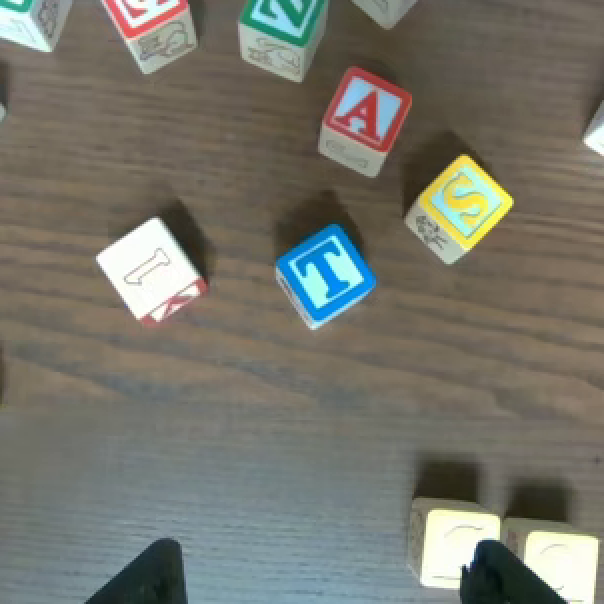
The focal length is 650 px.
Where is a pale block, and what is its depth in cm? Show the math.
Position in the image: (451, 525)
Endpoints: (449, 589), (456, 501)
Size in the image = sqrt((456 - 449)**2 + (589 - 501)**2) = 88 px
True size ~ 3.4 cm
Depth = focal length * true size / size in the image = 650 * 3.4 / 88 = 25.1 cm
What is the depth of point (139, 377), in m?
0.281
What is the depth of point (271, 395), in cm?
28.4
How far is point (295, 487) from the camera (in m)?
0.282
